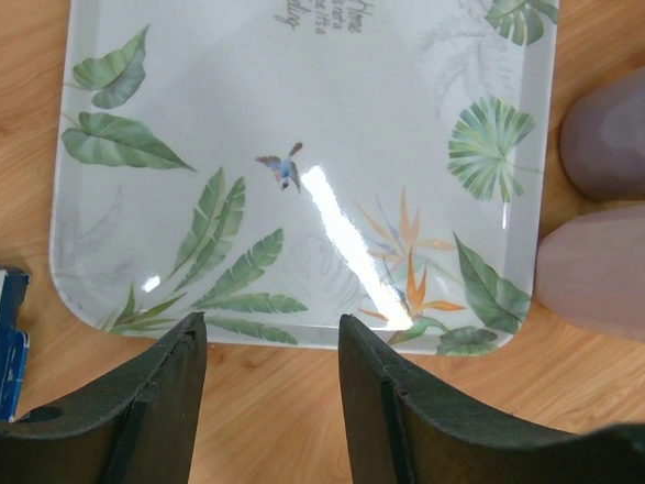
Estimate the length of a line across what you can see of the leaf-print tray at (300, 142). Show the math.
Actual size ≈ 30.9 cm
Edge pixels: (57, 152), (541, 179)
Apparent size = sqrt((541 - 57)^2 + (179 - 152)^2) = 485 px
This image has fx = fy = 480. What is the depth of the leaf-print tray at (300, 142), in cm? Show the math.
Distance from the camera = focal length * actual size / apparent size = 480 * 30.9 / 485 = 30.6 cm
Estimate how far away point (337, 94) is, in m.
0.305
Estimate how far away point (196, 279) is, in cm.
29.2
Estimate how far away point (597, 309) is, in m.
0.272
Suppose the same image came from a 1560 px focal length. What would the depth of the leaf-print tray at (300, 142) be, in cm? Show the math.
Distance from the camera = focal length * actual size / apparent size = 1560 * 30.9 / 485 = 99.4 cm
